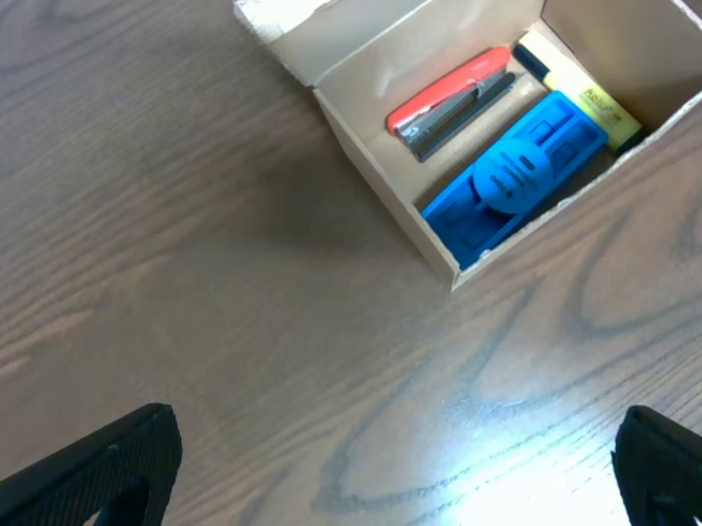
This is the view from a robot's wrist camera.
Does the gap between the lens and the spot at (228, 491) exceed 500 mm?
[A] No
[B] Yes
A
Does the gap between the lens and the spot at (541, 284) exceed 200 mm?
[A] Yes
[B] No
A
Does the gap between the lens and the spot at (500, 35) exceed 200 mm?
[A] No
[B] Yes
B
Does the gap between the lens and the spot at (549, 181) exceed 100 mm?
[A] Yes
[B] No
A
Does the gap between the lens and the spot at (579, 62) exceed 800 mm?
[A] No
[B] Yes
A
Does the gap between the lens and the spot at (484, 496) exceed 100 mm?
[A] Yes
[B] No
A
